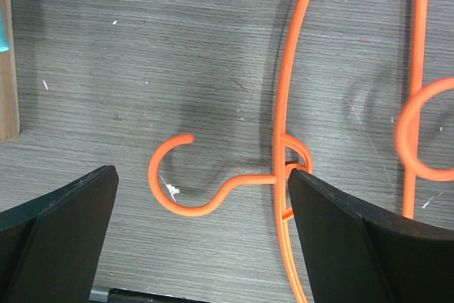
Operator: I'm aiming for the orange hook at 449,175: left or right from here?
Robot: Easy: right.
Operator: What's the z-distance of the orange hook at 449,175 from the camera? Round it.
Robot: Roughly 20 cm.
